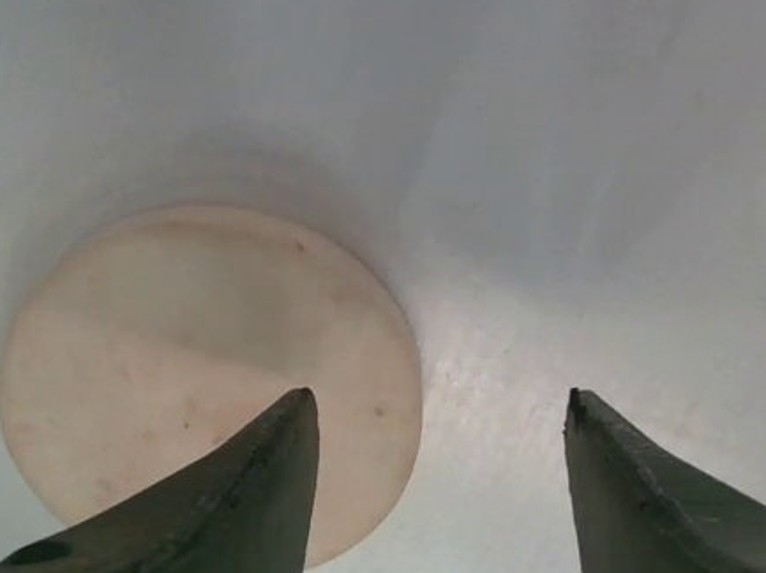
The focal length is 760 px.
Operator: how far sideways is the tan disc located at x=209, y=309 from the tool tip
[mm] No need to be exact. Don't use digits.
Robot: left forty-nine millimetres
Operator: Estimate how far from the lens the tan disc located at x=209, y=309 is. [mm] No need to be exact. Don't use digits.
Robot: one hundred sixty-one millimetres
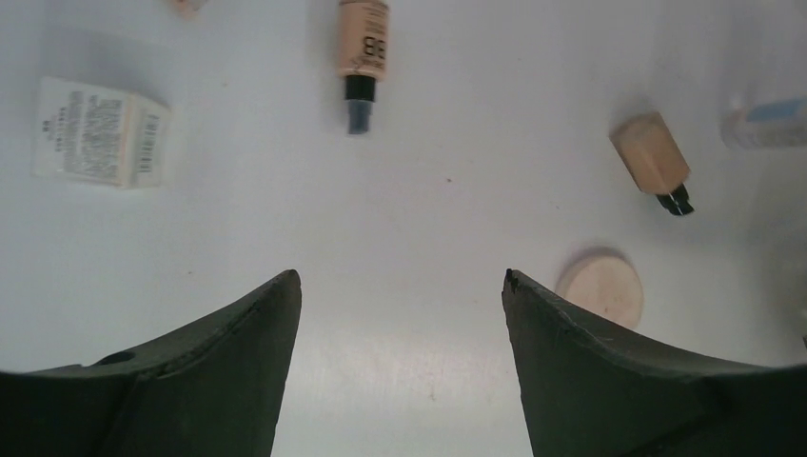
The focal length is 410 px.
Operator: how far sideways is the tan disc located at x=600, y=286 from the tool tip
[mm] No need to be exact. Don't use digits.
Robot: right one hundred eighty-three millimetres
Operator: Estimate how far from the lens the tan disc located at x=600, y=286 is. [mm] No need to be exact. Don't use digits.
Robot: three hundred seventy-seven millimetres
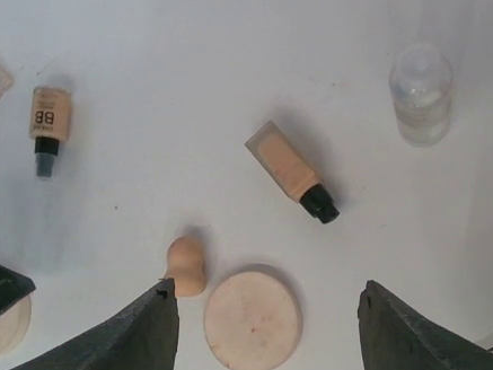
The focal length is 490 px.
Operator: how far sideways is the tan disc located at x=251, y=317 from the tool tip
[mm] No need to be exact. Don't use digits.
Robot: left eighteen millimetres
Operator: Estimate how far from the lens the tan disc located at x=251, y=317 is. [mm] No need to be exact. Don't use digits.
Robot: four hundred twenty millimetres
